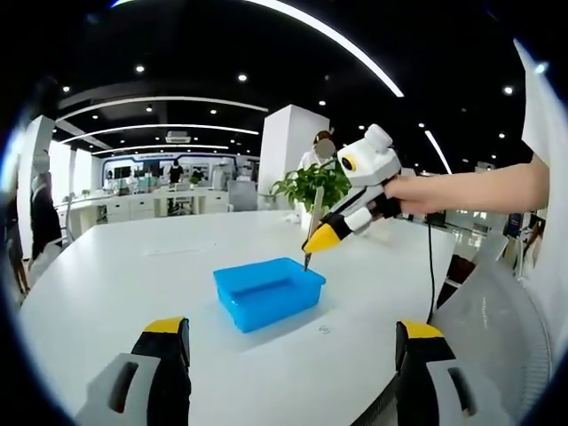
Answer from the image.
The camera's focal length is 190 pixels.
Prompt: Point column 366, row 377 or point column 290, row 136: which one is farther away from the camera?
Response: point column 290, row 136

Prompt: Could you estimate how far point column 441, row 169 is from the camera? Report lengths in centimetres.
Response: approximately 393.8 cm

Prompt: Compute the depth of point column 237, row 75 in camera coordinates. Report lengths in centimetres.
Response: approximately 206.3 cm

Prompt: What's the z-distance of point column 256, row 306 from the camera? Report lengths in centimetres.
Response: approximately 23.9 cm

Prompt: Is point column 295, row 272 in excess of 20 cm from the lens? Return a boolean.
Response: true

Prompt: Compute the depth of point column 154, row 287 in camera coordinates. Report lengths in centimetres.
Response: approximately 30.1 cm

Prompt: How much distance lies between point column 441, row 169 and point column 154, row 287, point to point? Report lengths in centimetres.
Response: approximately 612.3 cm

